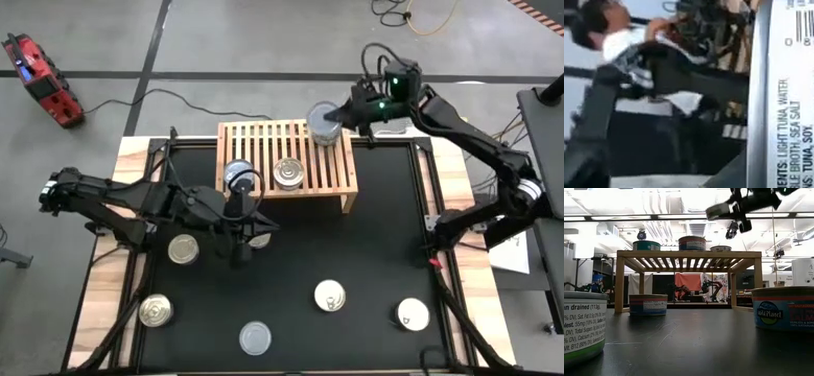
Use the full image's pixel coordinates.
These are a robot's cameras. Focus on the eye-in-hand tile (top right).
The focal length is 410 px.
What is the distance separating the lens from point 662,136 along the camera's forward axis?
7.324ft

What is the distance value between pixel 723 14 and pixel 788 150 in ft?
5.655

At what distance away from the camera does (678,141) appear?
7.101 feet

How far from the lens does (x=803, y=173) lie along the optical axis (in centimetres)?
7.3

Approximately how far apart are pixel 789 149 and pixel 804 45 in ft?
0.077

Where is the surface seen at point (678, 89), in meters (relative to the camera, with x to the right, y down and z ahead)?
(-0.013, -0.007, 0.689)

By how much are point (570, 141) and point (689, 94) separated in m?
0.210

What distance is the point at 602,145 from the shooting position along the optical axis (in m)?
0.540

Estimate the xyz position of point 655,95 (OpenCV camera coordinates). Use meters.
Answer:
(-0.048, 0.003, 0.694)

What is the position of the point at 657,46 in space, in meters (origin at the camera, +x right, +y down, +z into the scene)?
(-0.046, -0.075, 0.685)

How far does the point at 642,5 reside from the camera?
183.52 inches

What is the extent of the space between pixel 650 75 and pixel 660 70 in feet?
0.058

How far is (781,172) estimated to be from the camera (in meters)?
0.074

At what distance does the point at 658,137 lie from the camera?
223.1 cm

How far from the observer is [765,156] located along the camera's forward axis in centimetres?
7.7

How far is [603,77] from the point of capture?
2.117 feet
